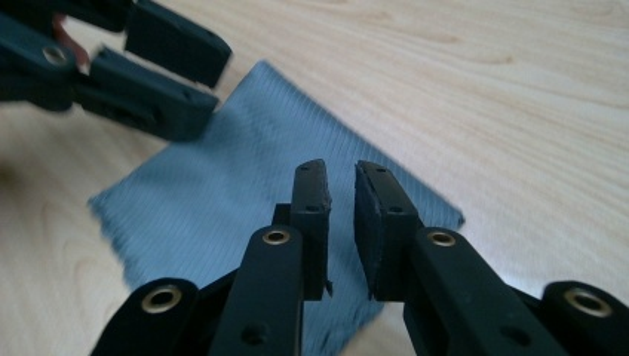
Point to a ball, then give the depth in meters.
I don't see a ball.
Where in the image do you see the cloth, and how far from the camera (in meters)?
221,184, 0.156 m
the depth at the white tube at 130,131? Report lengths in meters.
I can't tell, because I don't see any white tube.
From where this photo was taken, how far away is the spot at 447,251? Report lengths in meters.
about 0.064 m
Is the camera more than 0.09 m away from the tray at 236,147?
This photo doesn't show any tray.
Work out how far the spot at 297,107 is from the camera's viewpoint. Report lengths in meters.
about 0.169 m
